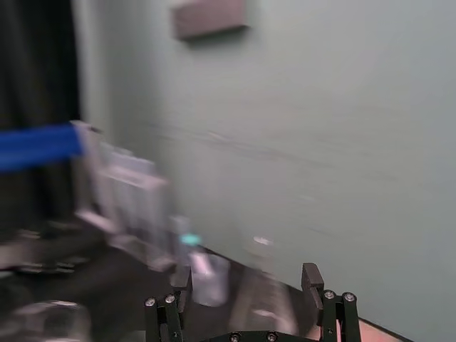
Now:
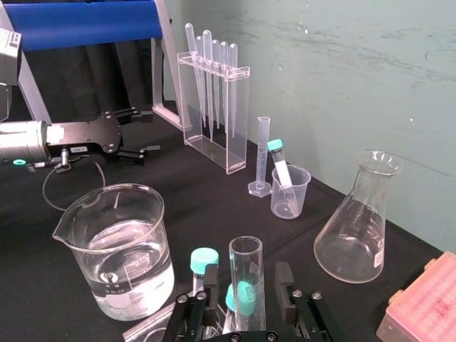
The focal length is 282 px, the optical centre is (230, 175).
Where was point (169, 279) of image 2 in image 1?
out of view
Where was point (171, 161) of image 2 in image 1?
[96, 265]
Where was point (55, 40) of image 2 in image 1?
out of view
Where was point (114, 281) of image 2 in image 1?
out of view
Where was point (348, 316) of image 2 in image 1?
out of view
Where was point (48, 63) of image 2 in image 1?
out of view
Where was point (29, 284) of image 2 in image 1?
out of view
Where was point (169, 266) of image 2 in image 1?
out of view
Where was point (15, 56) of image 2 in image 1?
out of view
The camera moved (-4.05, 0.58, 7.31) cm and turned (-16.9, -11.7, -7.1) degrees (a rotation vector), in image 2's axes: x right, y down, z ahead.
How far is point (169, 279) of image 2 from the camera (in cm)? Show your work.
In image 1: out of view, so can't triangulate
Estimated depth ~ 30.9 cm
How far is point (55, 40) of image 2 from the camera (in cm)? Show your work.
In image 1: out of view, so can't triangulate
Estimated depth ~ 48.3 cm
